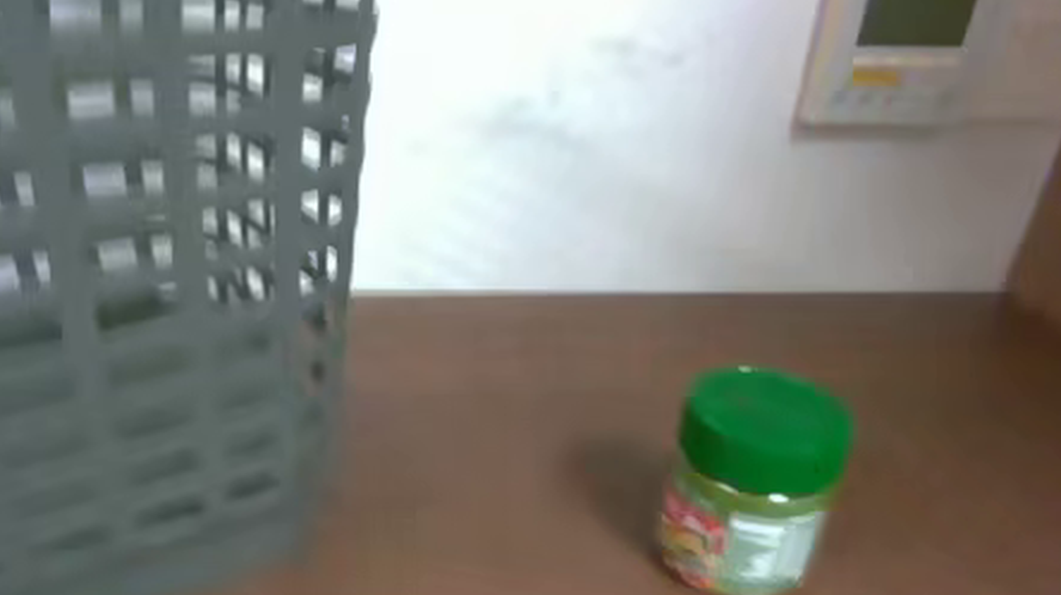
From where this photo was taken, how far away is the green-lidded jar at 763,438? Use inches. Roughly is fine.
The camera is 12 inches from the green-lidded jar at 763,438.
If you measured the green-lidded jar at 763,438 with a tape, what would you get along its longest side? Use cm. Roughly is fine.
It's about 10 centimetres long.
